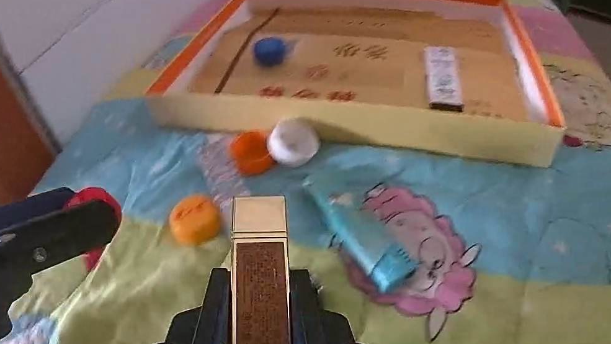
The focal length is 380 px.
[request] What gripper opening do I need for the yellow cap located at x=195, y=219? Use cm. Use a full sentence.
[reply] The breadth of the yellow cap located at x=195, y=219 is about 3.0 cm.
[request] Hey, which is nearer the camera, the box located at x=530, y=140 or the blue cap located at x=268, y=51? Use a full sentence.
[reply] The box located at x=530, y=140 and the blue cap located at x=268, y=51 differ in depth, and the closer of them is the box.
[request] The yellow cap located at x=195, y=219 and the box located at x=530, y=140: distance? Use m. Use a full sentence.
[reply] The 3D distance between the yellow cap located at x=195, y=219 and the box located at x=530, y=140 comes to 0.212 m.
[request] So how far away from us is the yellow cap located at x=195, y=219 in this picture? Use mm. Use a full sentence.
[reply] The camera sees the yellow cap located at x=195, y=219 at a depth of 218 mm.
